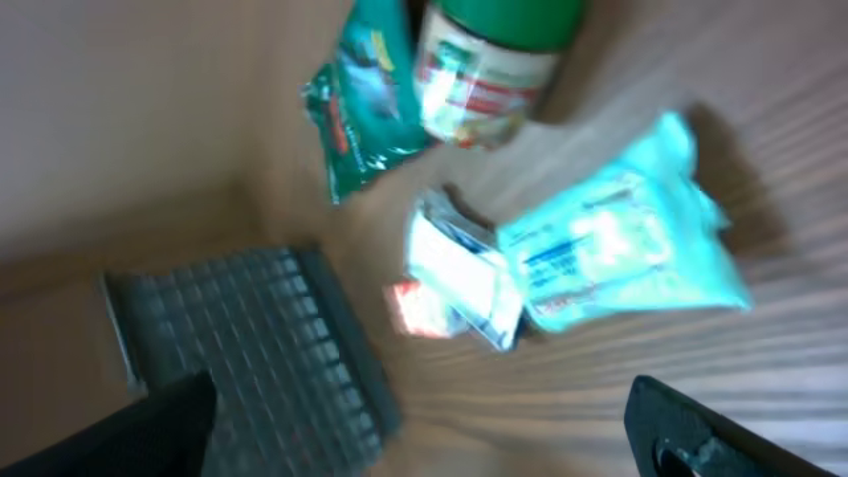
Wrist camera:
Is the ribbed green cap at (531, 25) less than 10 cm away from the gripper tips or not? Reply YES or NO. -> NO
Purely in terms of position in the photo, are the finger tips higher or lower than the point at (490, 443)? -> higher
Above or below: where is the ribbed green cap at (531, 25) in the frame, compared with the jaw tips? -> above
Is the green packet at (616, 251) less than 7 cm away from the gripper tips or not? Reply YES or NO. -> NO
